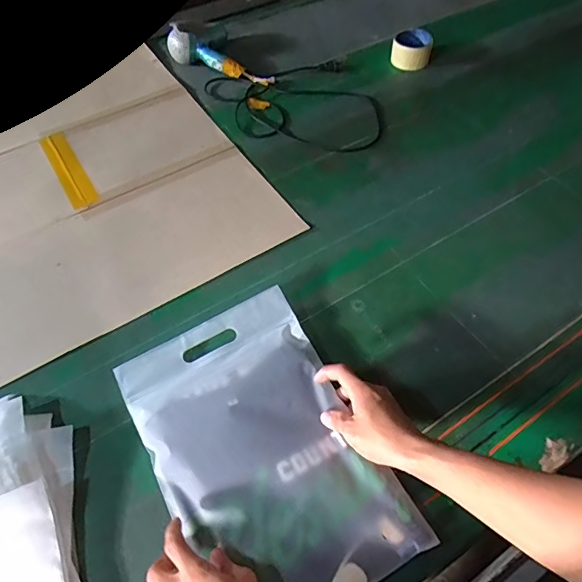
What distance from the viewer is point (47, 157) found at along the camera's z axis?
87.8cm

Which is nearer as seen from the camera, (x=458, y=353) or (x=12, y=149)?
(x=458, y=353)

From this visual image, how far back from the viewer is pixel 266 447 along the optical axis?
0.545m

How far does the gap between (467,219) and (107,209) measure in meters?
0.613

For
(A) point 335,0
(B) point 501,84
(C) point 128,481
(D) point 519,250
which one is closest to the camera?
(C) point 128,481

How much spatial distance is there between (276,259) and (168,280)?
0.169m

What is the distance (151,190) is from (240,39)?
0.499 m

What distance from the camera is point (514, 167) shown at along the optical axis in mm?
837

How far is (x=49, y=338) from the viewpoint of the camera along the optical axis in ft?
2.174

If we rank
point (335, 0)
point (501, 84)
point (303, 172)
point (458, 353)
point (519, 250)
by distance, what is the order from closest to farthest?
point (458, 353)
point (519, 250)
point (303, 172)
point (501, 84)
point (335, 0)

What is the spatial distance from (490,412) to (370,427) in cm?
19.1

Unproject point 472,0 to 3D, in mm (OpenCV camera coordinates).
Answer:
(438, -701, 1115)

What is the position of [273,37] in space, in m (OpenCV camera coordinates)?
(-0.040, -0.592, 1.079)

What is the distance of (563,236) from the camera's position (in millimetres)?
739

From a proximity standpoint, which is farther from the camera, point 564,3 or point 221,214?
point 564,3

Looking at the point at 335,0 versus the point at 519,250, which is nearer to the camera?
the point at 519,250

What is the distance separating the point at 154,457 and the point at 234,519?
0.123 m

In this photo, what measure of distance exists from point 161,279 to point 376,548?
1.542 feet

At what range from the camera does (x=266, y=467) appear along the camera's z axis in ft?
1.748

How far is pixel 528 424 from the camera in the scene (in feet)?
1.892

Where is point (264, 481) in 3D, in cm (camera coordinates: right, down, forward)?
(-3.0, 21.7, 52.5)

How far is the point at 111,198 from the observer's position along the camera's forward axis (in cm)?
81.7

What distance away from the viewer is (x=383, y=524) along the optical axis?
1.653 feet
